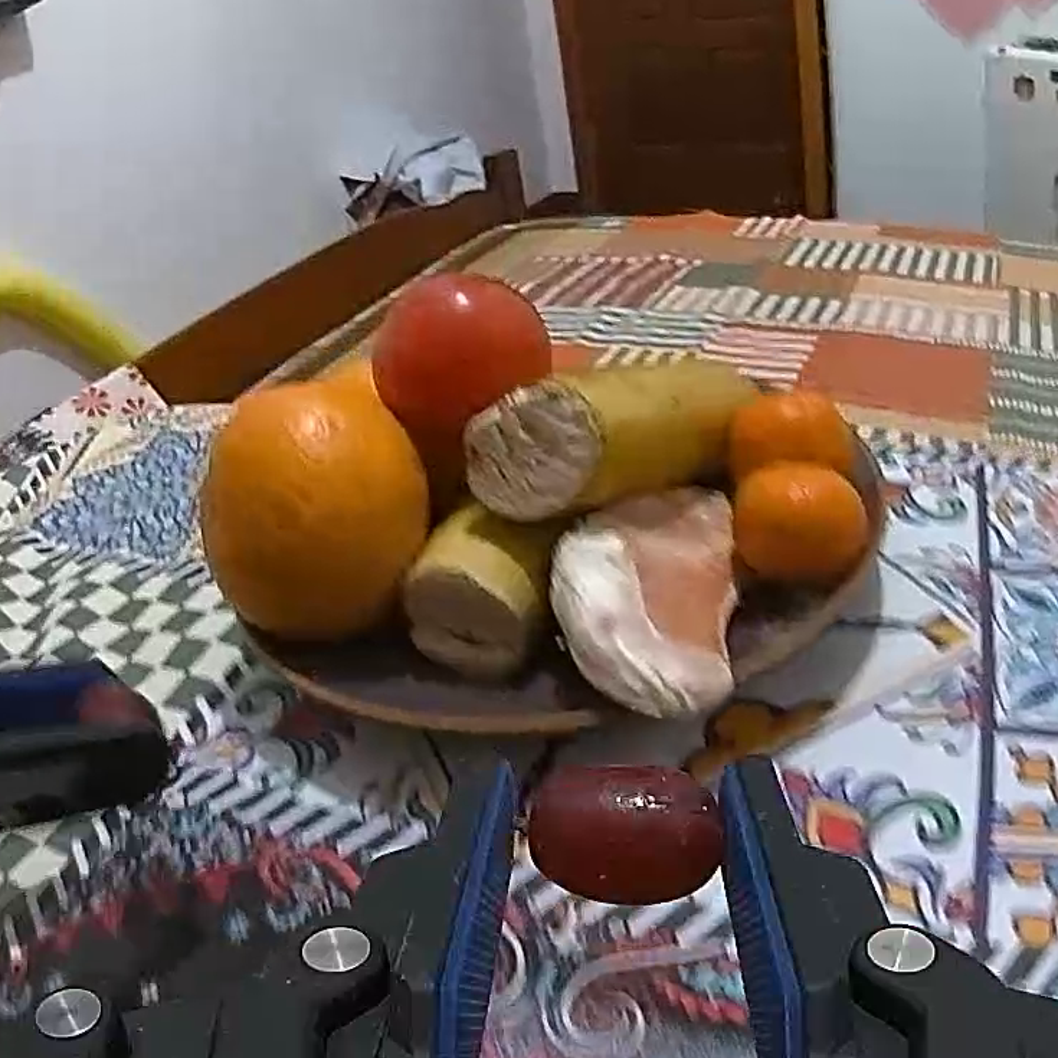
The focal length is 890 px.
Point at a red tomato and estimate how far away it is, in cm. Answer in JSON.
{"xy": [459, 343], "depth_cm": 21.8}
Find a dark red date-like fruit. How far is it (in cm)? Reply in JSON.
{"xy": [628, 837], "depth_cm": 11.0}
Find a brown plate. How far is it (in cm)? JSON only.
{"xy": [380, 675], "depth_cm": 21.7}
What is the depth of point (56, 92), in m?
1.129
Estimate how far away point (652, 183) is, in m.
2.708
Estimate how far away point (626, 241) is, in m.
1.237
